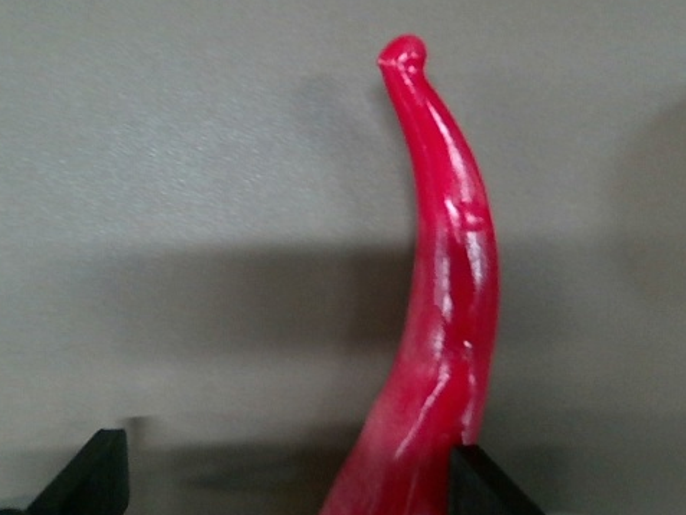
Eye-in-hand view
Q1. From where this photo was taken, how far away is point [518, 311]? No need to be exact. Don't use digits.
A1. One hundred sixty-nine millimetres.

Q2. Determine whether point [63, 376] is located at a distance greater than 280 millimetres from the camera.
A2. No.

Q3. How far away from the viewer does point [561, 471] sit? No need to be exact. Don't use digits.
A3. One hundred seventy-four millimetres.

Q4. How far back from the lens is point [105, 258]? No need to be exact. Don't use digits.
A4. One hundred fifty-six millimetres.

